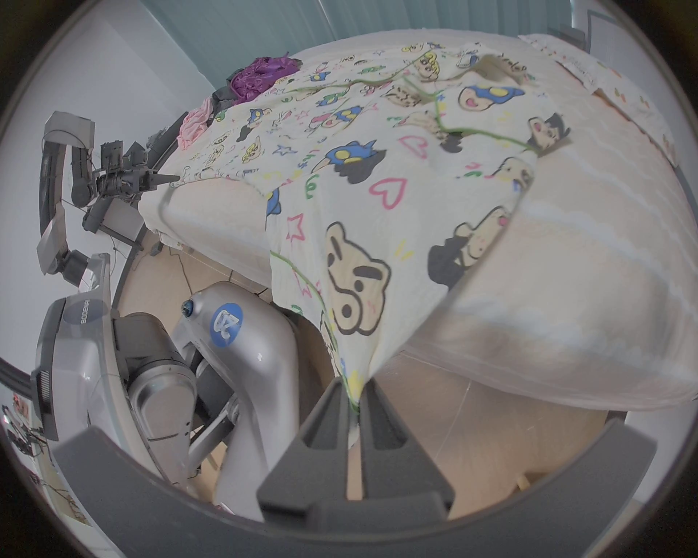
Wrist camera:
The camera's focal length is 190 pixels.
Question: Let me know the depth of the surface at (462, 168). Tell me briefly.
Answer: Maybe 93 mm.

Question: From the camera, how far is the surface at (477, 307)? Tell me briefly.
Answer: About 92 mm from the camera.

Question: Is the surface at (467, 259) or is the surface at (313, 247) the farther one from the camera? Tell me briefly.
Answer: The surface at (313, 247) is the more distant one.

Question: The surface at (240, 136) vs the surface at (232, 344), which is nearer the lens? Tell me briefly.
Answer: That would be the surface at (240, 136).

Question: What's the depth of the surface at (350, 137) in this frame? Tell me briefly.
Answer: It's roughly 133 mm from the lens.

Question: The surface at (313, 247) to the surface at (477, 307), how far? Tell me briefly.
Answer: Just about 100 mm.

